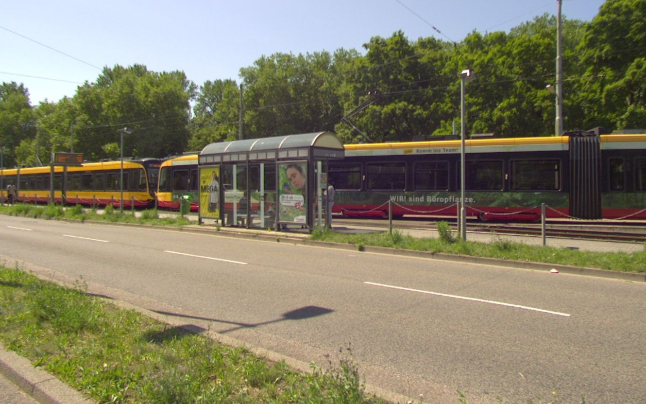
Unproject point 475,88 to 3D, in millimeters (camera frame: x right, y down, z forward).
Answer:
(13342, -9691, 41986)

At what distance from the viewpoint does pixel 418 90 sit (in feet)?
145

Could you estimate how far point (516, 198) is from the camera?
18731mm

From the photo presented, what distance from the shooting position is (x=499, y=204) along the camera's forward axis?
19.0 meters

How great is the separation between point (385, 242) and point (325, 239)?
76.8 inches

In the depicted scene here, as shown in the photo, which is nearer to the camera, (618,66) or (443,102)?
(618,66)

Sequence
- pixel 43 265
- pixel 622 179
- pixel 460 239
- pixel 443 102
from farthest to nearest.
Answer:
pixel 443 102, pixel 622 179, pixel 460 239, pixel 43 265

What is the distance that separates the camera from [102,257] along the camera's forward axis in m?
10.7

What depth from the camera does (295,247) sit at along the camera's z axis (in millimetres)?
13054

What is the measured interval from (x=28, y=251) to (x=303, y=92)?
2660 inches

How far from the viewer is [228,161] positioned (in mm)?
16650

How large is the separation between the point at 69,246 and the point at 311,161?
22.6 feet

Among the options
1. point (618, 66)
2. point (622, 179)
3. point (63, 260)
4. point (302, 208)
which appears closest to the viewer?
point (63, 260)

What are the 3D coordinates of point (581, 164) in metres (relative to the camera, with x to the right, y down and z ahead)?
(9.59, -1.37, 17.93)

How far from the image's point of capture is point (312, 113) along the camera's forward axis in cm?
7554

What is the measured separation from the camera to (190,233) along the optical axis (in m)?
16.9

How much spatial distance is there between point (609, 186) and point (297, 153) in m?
11.5

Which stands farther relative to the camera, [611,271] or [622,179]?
[622,179]

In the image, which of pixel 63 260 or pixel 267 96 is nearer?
pixel 63 260

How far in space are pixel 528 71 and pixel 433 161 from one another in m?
24.3

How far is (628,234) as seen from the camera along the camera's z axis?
1571 cm

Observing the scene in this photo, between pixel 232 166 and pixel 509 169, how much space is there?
34.8 feet

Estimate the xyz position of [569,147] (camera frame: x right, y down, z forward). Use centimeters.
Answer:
(921, -199, 1796)
